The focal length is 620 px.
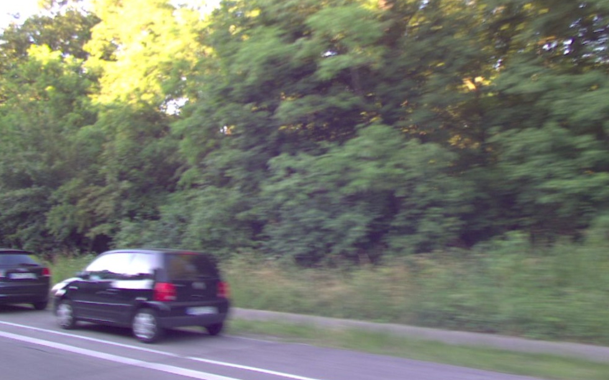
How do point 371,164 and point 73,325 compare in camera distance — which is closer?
point 73,325

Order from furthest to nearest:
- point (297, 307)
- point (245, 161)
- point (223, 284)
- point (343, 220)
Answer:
point (245, 161), point (343, 220), point (297, 307), point (223, 284)

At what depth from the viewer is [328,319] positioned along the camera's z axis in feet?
38.0

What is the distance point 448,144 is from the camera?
20087mm

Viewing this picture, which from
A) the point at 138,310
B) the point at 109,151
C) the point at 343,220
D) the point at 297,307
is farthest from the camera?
the point at 109,151

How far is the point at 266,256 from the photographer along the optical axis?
1742 cm

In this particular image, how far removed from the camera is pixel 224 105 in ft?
63.0

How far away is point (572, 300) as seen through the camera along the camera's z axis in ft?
36.9

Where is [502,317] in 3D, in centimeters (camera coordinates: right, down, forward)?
(363, 229, 1137)

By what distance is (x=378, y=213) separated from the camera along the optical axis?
707 inches

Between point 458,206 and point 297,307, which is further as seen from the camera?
point 458,206

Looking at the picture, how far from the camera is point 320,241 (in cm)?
1647

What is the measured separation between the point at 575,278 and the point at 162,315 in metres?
7.91

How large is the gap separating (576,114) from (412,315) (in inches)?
344

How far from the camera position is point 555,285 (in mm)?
11583

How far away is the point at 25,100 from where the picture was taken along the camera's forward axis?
1175 inches

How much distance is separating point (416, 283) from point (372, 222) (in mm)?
2965

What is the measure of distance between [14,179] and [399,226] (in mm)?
17692

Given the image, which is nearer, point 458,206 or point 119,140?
point 458,206

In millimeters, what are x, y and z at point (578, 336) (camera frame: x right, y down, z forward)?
(4662, 2436, 10546)

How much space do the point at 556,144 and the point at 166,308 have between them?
10971 mm

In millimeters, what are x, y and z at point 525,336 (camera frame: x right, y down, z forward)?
(3886, 2518, 10902)

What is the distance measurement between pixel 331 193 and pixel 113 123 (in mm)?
10945
